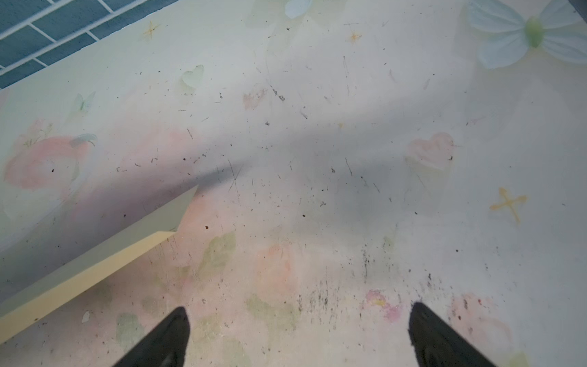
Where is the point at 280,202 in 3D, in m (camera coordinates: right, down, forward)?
(-0.013, 0.018, 0.231)

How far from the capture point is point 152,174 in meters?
0.285

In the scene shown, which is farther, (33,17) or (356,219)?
(33,17)

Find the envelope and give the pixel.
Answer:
[68,290]

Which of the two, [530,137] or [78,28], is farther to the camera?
[78,28]

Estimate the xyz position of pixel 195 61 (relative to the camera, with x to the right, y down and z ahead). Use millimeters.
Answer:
(-134, -155, 319)

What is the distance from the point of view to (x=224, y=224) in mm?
241

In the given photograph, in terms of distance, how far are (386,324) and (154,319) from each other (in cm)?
22.1

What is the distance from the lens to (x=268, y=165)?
246 mm

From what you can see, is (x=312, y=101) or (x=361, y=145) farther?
(x=312, y=101)

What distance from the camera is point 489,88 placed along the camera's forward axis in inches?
8.16

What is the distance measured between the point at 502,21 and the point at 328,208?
0.774 ft

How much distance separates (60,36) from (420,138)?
0.594 metres

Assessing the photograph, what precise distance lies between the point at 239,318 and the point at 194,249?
0.080 meters

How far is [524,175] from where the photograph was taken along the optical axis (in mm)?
183

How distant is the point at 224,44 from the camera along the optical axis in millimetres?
313

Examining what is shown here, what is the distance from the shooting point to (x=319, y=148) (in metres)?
0.235

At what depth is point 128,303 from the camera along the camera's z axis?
24.6 cm
